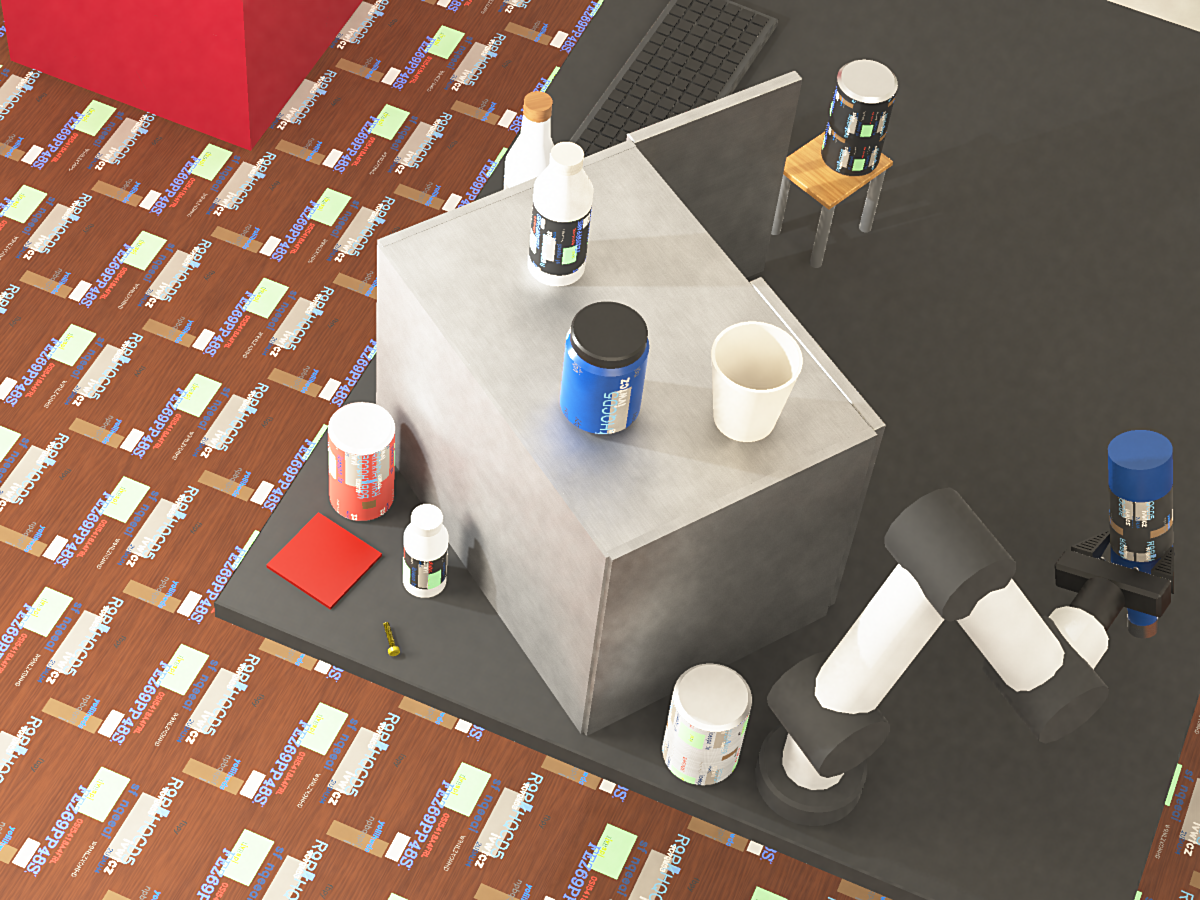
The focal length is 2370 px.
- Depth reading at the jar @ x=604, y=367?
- Around 2.06m.
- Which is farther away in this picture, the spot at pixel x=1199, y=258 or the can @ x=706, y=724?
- The spot at pixel x=1199, y=258.
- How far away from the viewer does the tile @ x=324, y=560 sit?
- Around 2.39m.
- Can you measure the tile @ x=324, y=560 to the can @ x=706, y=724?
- Around 0.45m.
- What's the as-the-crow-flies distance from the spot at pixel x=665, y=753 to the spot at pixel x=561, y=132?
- Around 0.85m.
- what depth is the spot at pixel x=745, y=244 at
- Around 2.62m.
